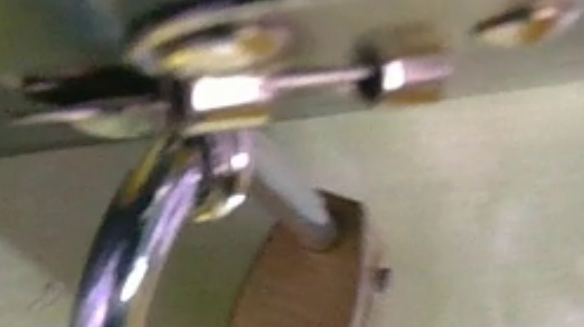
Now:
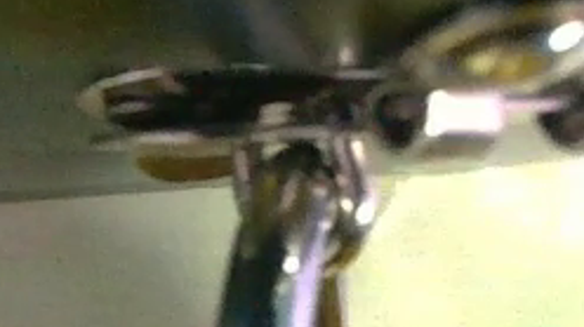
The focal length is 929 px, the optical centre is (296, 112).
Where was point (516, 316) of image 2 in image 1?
[557, 155]
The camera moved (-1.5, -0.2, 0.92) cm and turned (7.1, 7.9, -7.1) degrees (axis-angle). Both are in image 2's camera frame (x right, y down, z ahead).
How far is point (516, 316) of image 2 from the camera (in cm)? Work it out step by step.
Same point in image 1: (557, 155)
Lens distortion: small
With the camera's turn undone = (557, 155) rotated by (-7.1, -7.9, 7.1) degrees = (412, 293)
Disparity in x = 412 - 516 = -104 px
Pixels from centre = 412 - 296 = 116 px
Depth = (focal length × move right - pixels from centre × move ahead) / disparity = (929 × (-1.5) - 116 × 0.92) / (-104) = (-1393.5 - 106.72) / (-104) = -1500.22 / (-104) = 14.4 cm
